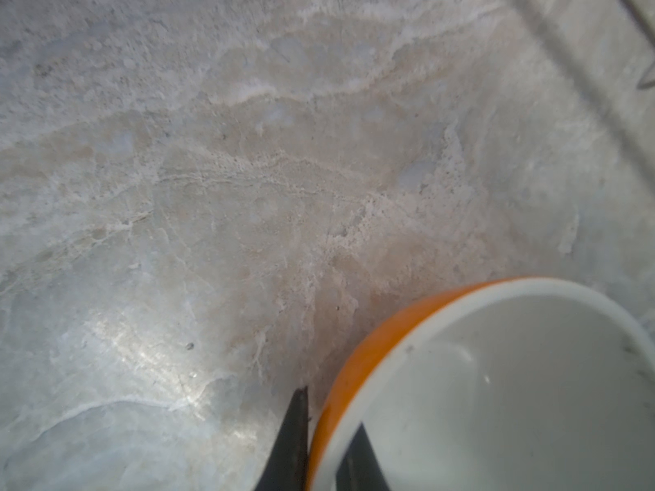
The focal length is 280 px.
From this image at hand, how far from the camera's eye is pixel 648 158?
0.153 meters

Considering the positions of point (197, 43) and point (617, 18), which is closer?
point (197, 43)

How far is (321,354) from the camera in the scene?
12.0 centimetres

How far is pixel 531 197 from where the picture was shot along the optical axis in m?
0.140

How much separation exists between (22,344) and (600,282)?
262 millimetres

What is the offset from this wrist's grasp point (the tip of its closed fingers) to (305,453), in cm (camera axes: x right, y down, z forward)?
(-0.2, 0.0, -2.3)

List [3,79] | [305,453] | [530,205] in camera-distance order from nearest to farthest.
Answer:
1. [305,453]
2. [3,79]
3. [530,205]

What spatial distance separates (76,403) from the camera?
0.102 metres

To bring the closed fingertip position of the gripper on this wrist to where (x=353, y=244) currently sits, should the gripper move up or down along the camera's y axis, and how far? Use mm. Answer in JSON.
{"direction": "up", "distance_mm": 51}

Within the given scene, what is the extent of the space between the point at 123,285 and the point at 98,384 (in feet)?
0.120

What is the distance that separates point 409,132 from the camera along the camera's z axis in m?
0.127

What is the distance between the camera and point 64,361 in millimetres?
102

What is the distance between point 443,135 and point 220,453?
163mm

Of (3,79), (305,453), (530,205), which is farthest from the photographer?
(530,205)

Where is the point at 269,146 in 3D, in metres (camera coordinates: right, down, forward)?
(-0.025, -0.039, 0.115)

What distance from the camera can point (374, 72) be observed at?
0.123 meters

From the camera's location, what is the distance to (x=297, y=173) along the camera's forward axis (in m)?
0.117

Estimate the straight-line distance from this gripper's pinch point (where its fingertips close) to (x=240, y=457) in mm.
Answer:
50

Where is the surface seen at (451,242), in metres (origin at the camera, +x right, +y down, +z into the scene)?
(0.058, -0.001, 0.131)

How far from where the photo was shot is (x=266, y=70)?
0.114m

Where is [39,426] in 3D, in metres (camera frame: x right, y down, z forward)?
(-0.108, 0.064, 0.100)

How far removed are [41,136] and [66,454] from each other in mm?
113

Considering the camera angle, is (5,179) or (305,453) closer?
(305,453)

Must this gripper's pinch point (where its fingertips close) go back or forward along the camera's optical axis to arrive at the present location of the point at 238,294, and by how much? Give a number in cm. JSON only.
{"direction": "forward", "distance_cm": 1.9}

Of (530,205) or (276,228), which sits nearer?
(276,228)

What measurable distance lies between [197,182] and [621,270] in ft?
0.709

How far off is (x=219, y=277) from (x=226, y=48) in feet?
0.288
